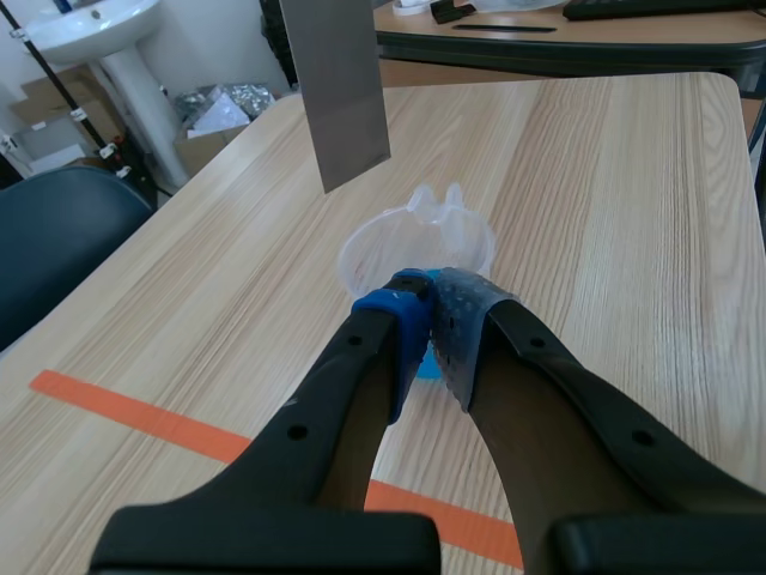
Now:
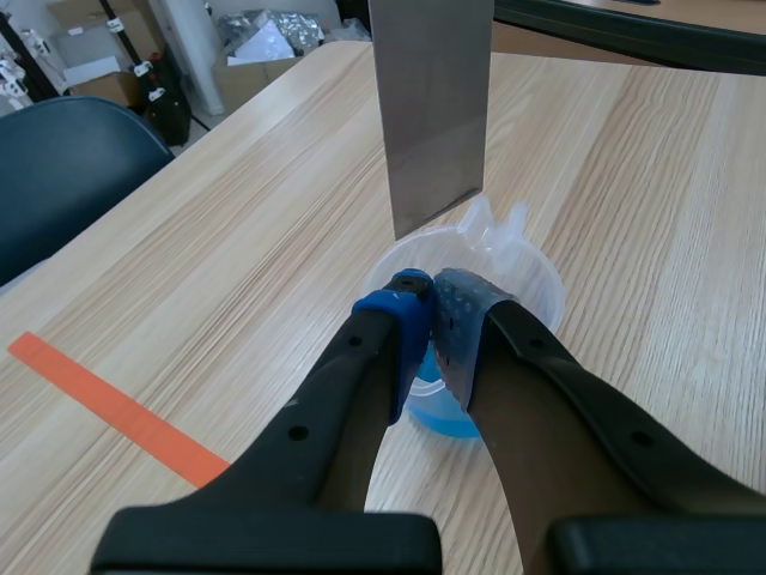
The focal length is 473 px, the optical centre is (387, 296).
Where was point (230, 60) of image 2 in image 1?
[190, 133]
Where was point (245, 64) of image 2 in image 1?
[205, 134]
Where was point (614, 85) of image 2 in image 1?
[529, 97]
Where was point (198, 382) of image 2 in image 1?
[207, 381]
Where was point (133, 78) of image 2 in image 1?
[99, 161]
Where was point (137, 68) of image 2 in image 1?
[102, 151]
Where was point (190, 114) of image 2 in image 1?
[156, 187]
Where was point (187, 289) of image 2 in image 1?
[186, 311]
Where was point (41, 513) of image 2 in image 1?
[83, 507]
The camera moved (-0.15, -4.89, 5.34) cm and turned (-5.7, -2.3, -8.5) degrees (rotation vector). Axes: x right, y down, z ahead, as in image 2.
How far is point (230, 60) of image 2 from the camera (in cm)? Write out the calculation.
In image 1: (190, 133)
Lens distortion: small
Corrected for the turn = (190, 133) rotated by (5.7, 2.3, 8.5) degrees = (234, 54)
Shift in y = 54 - 60 = -6 px, too small to triangulate
Depth ≈ 202.8 cm
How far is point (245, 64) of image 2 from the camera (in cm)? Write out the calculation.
In image 1: (205, 134)
Lens distortion: small
Corrected for the turn = (205, 134) rotated by (5.7, 2.3, 8.5) degrees = (249, 57)
Shift in y = 57 - 64 = -7 px, too small to triangulate
Depth ≈ 198.3 cm
